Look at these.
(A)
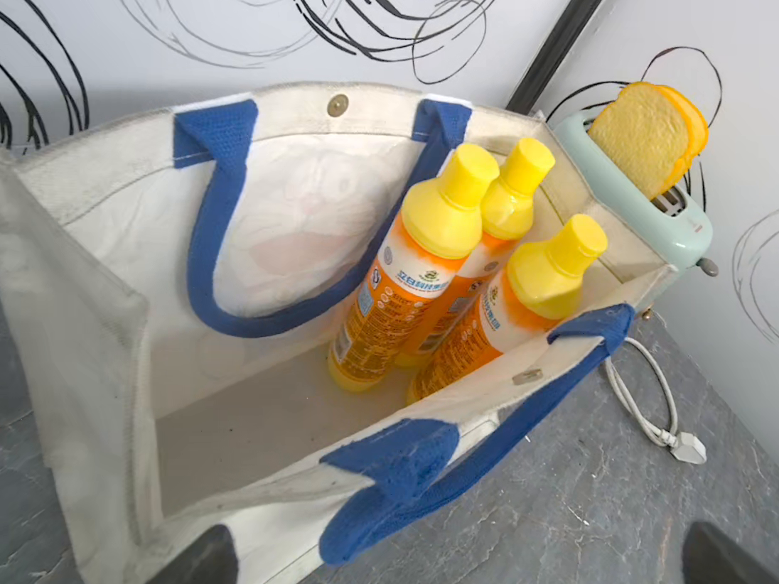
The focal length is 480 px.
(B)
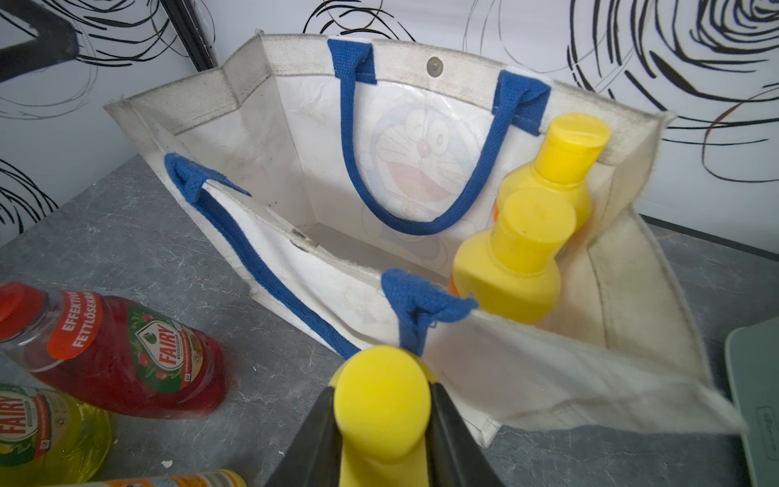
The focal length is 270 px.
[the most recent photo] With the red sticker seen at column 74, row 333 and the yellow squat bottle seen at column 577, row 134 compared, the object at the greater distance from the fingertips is the red sticker.
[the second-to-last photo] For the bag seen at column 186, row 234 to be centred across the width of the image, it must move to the right.
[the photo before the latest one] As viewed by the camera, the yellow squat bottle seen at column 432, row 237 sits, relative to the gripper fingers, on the left.
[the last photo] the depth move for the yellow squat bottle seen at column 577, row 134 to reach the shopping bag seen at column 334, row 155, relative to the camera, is farther
